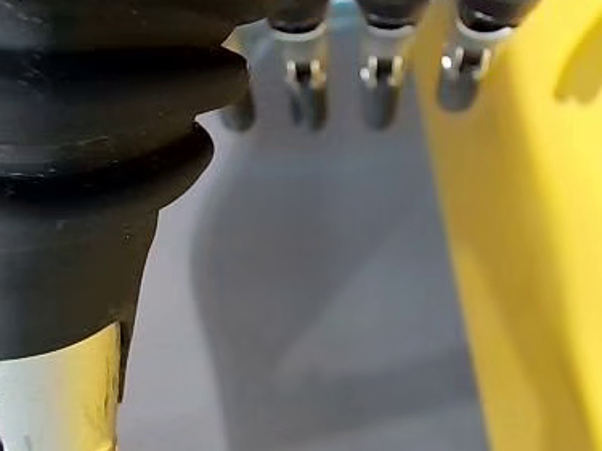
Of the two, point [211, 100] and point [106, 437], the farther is point [106, 437].
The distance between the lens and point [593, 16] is 16.5 cm.
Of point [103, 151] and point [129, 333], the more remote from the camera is point [129, 333].
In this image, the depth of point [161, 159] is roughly 6.7 cm.
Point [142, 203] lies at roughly 6.5 cm from the camera.
